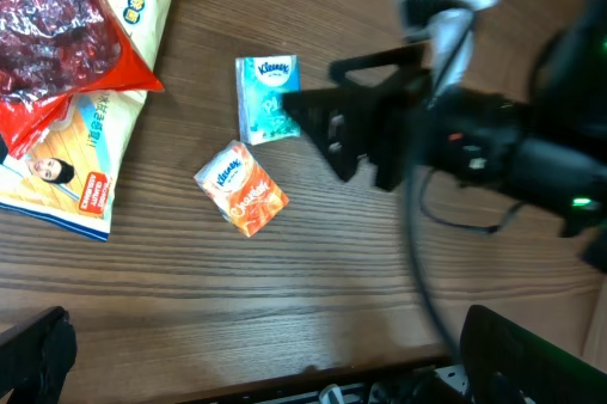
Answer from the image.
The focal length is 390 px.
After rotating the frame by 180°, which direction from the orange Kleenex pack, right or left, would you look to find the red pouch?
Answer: right
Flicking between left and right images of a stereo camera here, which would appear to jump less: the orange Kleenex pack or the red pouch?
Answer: the orange Kleenex pack
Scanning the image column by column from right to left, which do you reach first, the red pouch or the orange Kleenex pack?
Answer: the orange Kleenex pack
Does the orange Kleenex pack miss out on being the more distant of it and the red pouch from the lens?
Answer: no
